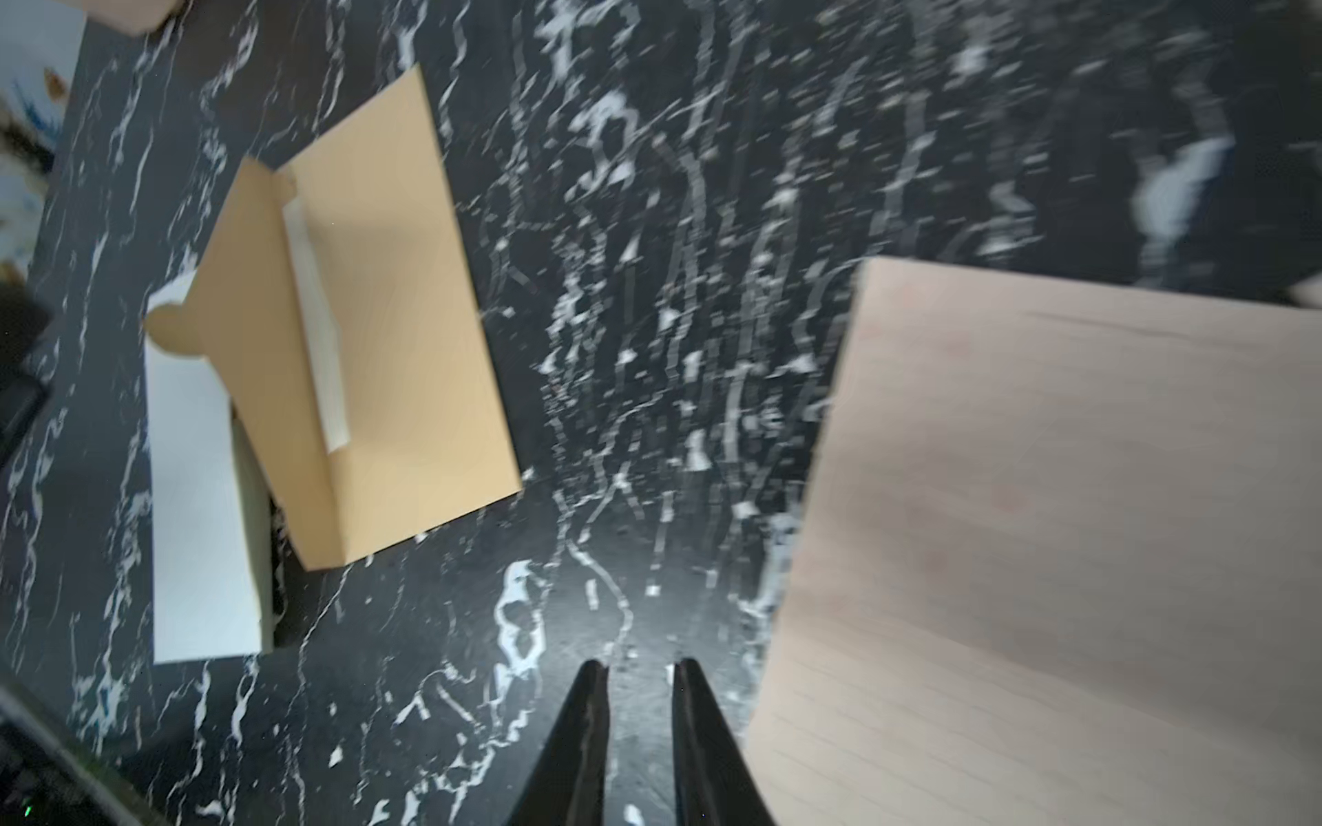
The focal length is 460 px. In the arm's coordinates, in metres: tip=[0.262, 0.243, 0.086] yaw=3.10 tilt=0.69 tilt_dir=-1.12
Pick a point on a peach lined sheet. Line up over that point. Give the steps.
Peach lined sheet: at (1038, 537)
Spot straight below the gripper: (719, 599)
Offset right in the image: about 0.094 m
Offset up in the image: about 0.024 m
Image right, in the arm's axes = (cos(yaw), sin(yaw)) = (cos(3.10), sin(3.10)) = (-0.999, 0.042)
Image up, in the arm's axes = (-sin(yaw), cos(yaw)) = (-0.042, -0.999)
Move = offset right * image right + offset up * image up = 0.094 * (-0.999, 0.042) + 0.024 * (-0.042, -0.999) = (-0.095, -0.020) m
Target = tip + move = (0.262, 0.243) + (-0.095, -0.020) = (0.167, 0.223) m
Distance to move = sqrt((-0.095)^2 + (-0.020)^2) = 0.097 m
Lined up to begin with (within 0.02 m)? 0.097 >= 0.02, so no
